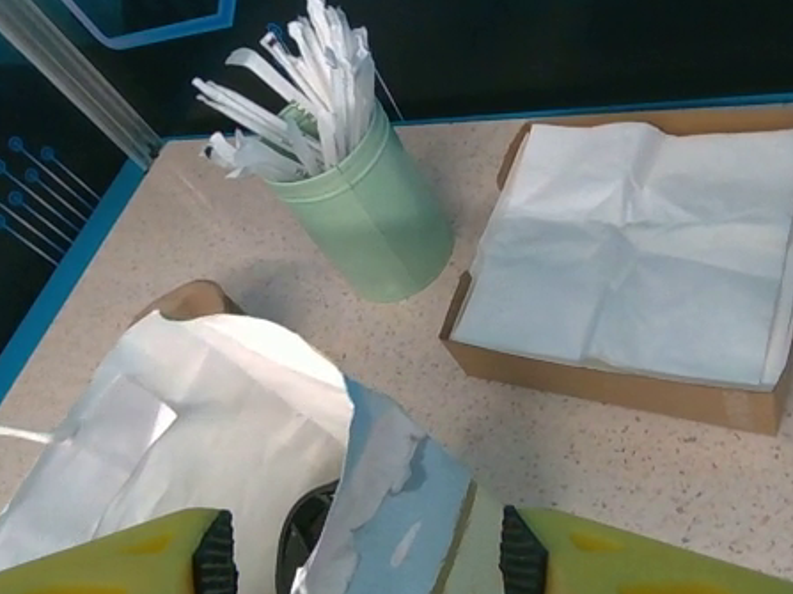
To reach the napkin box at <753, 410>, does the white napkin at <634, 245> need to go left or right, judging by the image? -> Right.
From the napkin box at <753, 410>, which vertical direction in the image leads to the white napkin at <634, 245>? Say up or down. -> Up.
